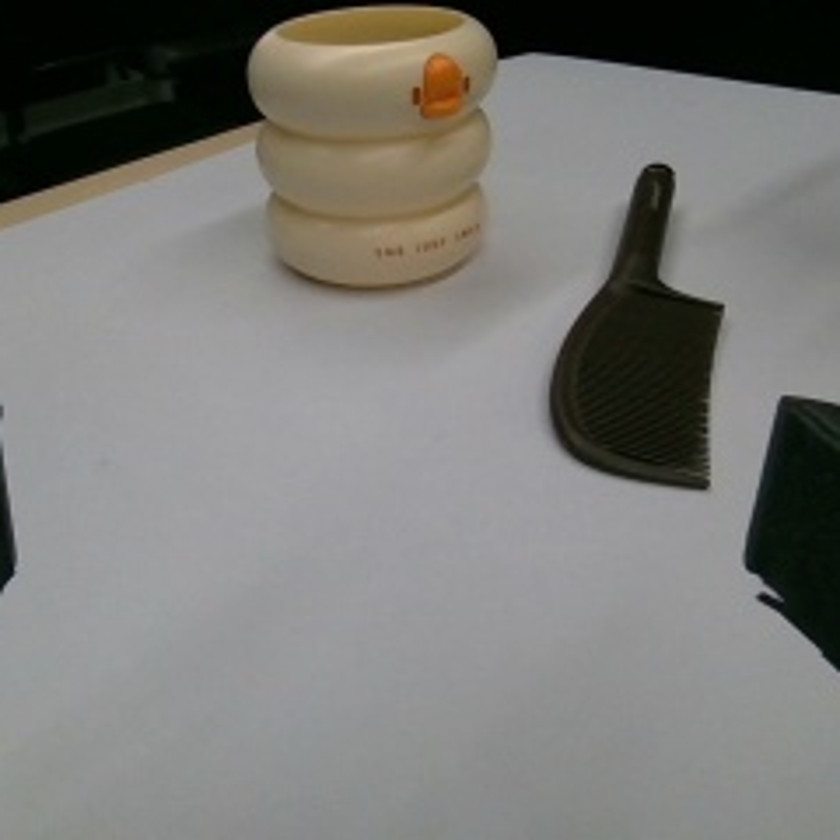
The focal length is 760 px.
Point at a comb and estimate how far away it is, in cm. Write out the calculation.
Location: (638, 351)
Opposite edges: (574, 318), (720, 330)
Size in the image = sqrt((720 - 574)^2 + (330 - 318)^2) = 146 px
Actual size: about 5.4 cm
Distance = focal length * actual size / size in the image = 760 * 5.4 / 146 = 28.1 cm
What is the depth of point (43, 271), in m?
0.378
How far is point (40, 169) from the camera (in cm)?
111.9
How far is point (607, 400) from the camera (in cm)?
25.3
